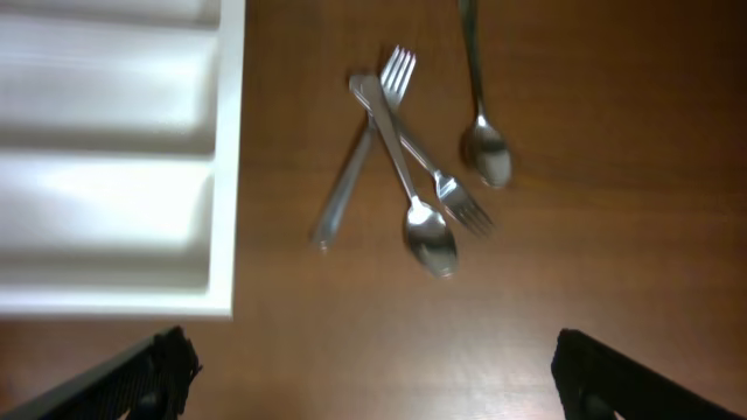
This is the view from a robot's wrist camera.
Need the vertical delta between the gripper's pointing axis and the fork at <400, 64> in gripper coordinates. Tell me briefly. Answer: Around 1.8in up, I think.
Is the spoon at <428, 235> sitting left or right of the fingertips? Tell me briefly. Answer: Confirmed: right.
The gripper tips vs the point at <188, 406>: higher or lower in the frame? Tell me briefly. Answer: The gripper tips are higher in the frame.
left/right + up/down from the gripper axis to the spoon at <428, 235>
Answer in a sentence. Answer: To center the spoon at <428, 235> on the tool axis, the gripper moves 2.1in to the right and 3.9in down.
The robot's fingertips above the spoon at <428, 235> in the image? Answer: No.
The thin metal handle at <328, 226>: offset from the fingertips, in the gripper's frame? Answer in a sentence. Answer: It's 1.6in to the left, 3.5in down and 9.3in forward.
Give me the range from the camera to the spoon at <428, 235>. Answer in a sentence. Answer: It's about 14.0in away.
